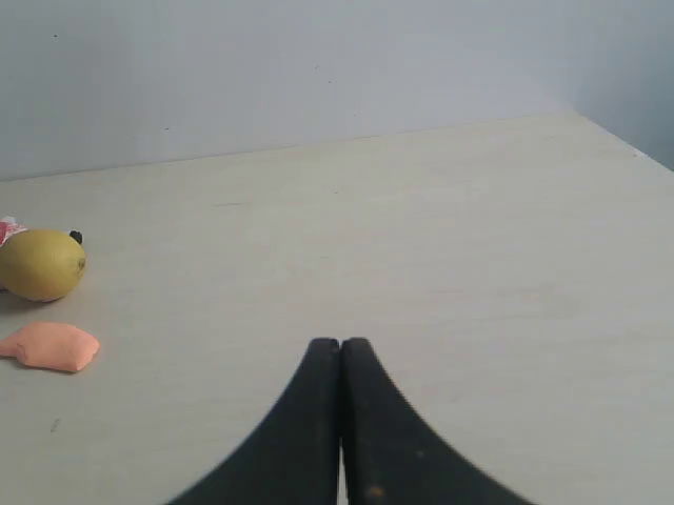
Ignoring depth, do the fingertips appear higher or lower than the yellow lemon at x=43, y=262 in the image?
lower
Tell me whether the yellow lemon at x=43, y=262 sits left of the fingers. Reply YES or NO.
YES
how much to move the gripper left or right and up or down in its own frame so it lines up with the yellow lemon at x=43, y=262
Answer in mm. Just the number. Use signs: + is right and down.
(-227, 92)
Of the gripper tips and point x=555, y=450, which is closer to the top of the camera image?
the gripper tips
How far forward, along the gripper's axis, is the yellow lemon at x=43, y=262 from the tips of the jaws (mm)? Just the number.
278
